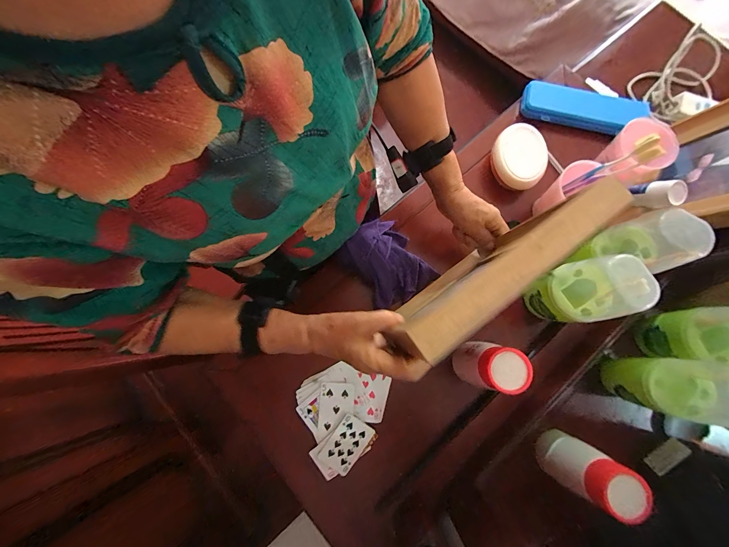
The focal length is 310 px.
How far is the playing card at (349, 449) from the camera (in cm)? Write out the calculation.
Endpoints: (359, 419), (317, 466)
Actual size ≈ 10.3 cm
Apparent size = √((359 − 317)² + (466 − 419)²) = 63 px
Depth = focal length × actual size / apparent size = 310 × 10.3 / 63 = 50.7 cm
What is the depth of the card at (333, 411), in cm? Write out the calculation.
Endpoints: (325, 382), (320, 442)
Actual size ≈ 10.0 cm
Apparent size = √((325 − 320)² + (442 − 382)²) = 60 px
Depth = focal length × actual size / apparent size = 310 × 10.0 / 60 = 51.7 cm
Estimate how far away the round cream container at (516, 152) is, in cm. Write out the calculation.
Endpoints: (519, 122), (519, 191)
Actual size ≈ 13.0 cm
Apparent size = 191 − 122 = 69 px
Depth = focal length × actual size / apparent size = 310 × 13.0 / 69 = 58.4 cm
